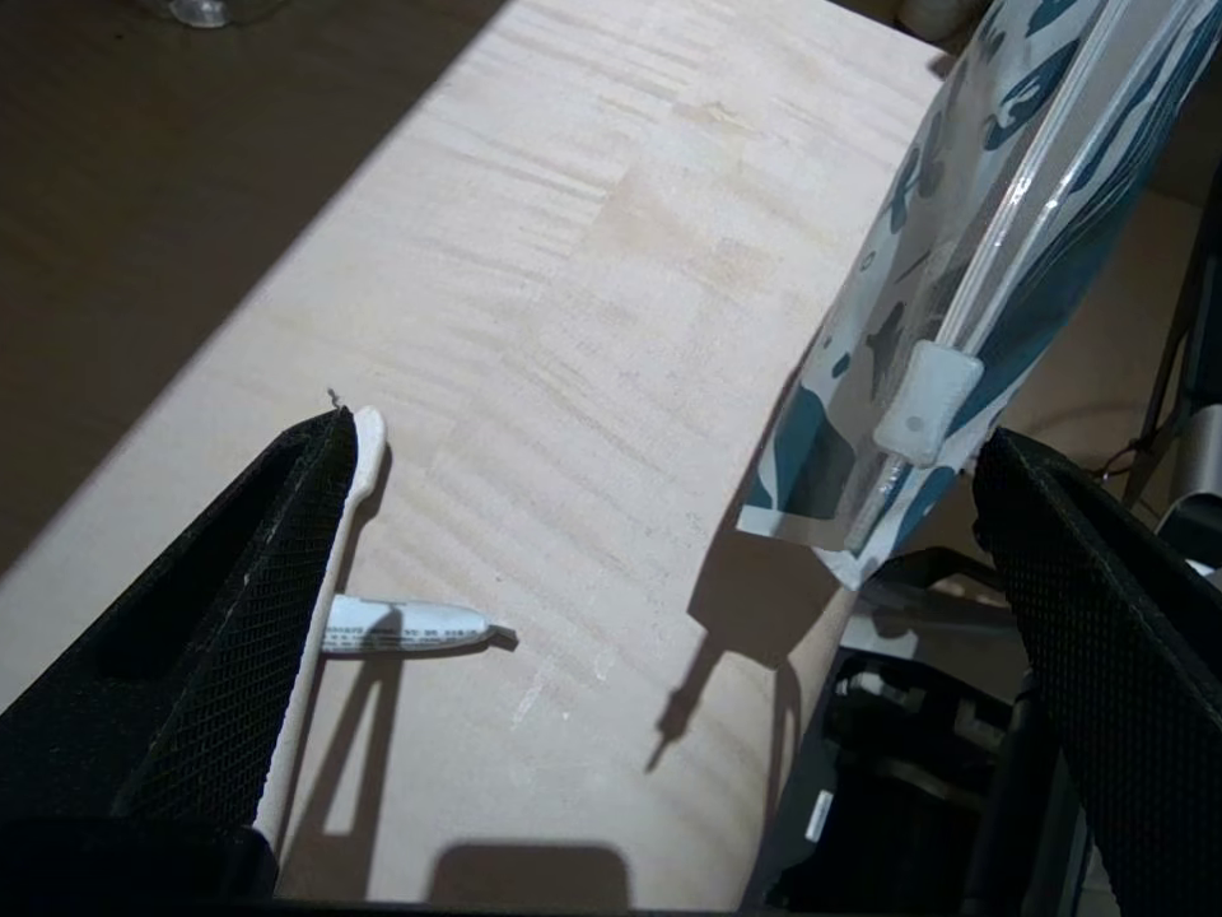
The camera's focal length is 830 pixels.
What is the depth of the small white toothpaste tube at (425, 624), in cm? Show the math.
Real span ≈ 4.1 cm
Endpoints: (326, 624), (493, 624)
Apparent span = 493 - 326 = 167 px
Depth = focal length · real span / apparent span = 830 · 4.1 / 167 = 20.4 cm
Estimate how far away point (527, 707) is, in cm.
21.2
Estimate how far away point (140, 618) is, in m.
0.08
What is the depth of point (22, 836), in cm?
6.1
